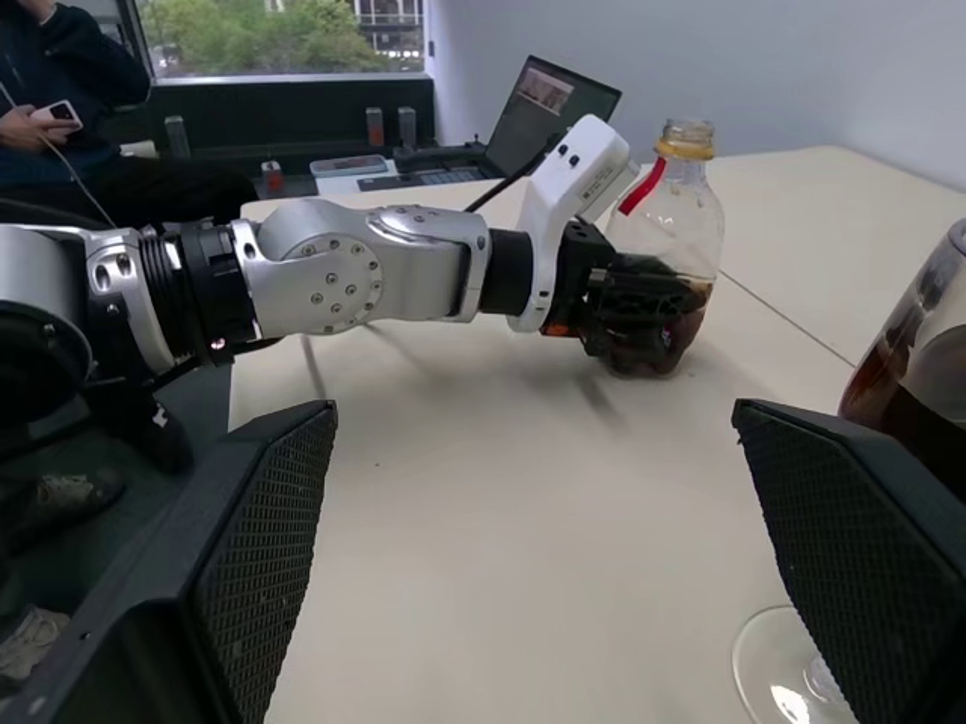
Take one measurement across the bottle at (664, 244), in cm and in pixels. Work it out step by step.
Physical size: about 15.3 cm
Opposite edges: (663, 375), (666, 124)
Apparent size = sqrt((666 - 663)^2 + (375 - 124)^2) = 251 px
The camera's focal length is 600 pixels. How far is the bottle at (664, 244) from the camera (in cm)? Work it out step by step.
Distance from the camera = focal length * physical size / apparent size = 600 * 15.3 / 251 = 36.6 cm
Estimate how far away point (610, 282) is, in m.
0.334
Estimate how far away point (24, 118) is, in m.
1.196
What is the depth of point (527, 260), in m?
0.324
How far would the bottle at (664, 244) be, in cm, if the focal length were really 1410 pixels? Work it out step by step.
Distance from the camera = focal length * physical size / apparent size = 1410 * 15.3 / 251 = 85.9 cm
